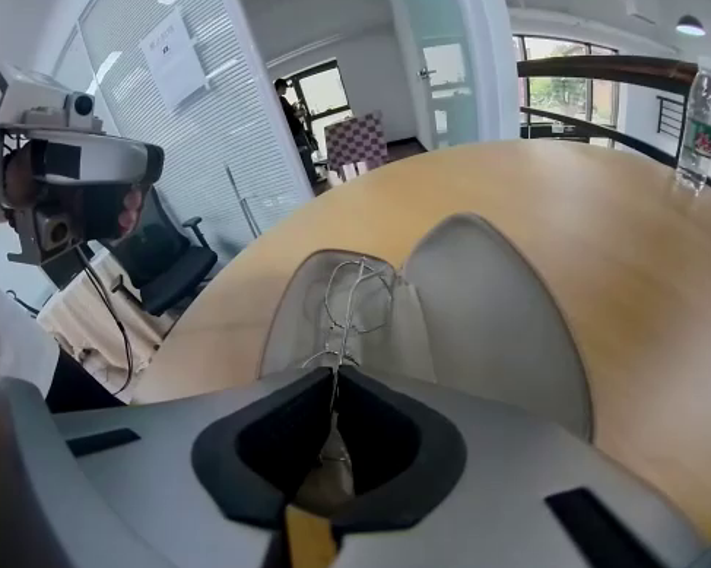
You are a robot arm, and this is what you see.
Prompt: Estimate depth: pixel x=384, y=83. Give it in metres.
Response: Its depth is about 1.837m.

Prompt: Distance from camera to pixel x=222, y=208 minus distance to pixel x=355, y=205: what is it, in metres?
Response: Pixel x=222, y=208 sits 0.644m further back.

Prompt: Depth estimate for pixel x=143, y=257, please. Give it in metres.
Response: About 0.947m.

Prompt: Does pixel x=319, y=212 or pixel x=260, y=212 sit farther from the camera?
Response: Pixel x=260, y=212 is farther.

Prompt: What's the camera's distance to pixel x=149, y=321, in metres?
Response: 1.030m from the camera.

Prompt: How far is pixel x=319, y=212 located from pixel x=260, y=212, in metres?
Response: About 0.766m, straight-line.

